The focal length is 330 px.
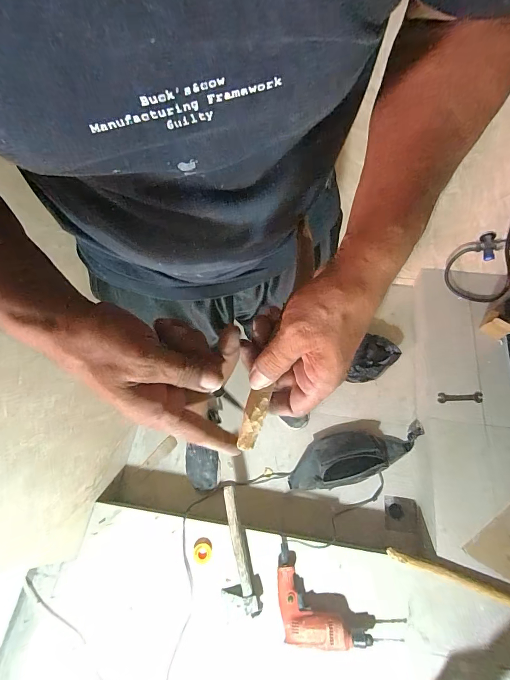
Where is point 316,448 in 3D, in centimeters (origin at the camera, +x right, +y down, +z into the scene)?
(20.7, 36.2, 110.0)

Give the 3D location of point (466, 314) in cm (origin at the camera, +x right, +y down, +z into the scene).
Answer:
(76.4, -9.0, 119.5)

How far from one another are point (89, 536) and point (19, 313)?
96.6 centimetres

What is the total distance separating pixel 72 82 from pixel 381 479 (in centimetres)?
120.5

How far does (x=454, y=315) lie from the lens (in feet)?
3.913

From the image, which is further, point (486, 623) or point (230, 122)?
point (486, 623)

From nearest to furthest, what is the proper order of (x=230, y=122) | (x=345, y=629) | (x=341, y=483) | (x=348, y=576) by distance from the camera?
(x=230, y=122) → (x=345, y=629) → (x=348, y=576) → (x=341, y=483)

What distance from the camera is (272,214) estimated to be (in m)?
0.322

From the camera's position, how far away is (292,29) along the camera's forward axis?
0.168 m

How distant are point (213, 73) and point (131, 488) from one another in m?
1.182

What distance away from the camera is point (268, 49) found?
17.5cm

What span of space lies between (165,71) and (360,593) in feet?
3.617

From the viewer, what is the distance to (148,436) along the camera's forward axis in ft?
3.947

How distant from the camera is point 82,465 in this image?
3.037 ft

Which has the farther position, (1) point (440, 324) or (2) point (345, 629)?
(1) point (440, 324)

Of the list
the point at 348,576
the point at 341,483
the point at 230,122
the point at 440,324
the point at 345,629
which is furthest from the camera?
the point at 440,324

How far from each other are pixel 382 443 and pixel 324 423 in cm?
20.1

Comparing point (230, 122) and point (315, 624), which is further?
point (315, 624)

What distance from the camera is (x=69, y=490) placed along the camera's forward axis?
0.886m

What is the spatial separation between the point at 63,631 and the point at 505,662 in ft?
3.580

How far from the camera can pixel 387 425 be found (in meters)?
1.143

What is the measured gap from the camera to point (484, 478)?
0.970 metres

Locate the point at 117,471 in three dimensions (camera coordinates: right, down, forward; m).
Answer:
(-0.450, 0.433, 1.091)
